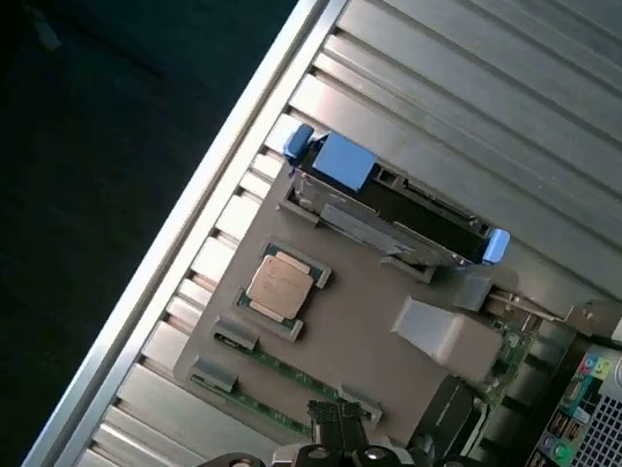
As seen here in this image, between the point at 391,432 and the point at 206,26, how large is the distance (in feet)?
4.00

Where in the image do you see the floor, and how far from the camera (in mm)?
(50, 133), 1241 mm

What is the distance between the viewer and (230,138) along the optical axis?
1.260ft

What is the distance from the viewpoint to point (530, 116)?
0.39m

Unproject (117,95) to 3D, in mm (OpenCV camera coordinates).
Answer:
(-529, -378, 1250)

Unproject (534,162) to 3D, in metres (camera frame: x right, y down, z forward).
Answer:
(0.193, -0.061, 0.390)

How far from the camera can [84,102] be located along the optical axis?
124.8 centimetres

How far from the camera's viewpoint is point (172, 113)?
124.4 cm

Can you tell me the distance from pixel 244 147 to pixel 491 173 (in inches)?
8.33

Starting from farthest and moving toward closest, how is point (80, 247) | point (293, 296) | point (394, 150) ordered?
point (80, 247) → point (394, 150) → point (293, 296)

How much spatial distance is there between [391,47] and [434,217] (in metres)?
0.23

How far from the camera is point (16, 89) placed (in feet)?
4.11

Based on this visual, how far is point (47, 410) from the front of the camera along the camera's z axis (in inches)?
46.40

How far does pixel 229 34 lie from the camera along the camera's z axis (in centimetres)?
126.5

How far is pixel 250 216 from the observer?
0.38 m

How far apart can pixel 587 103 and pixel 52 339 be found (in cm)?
128.4

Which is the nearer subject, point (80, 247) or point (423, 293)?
point (423, 293)

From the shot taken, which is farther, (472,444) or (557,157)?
(557,157)
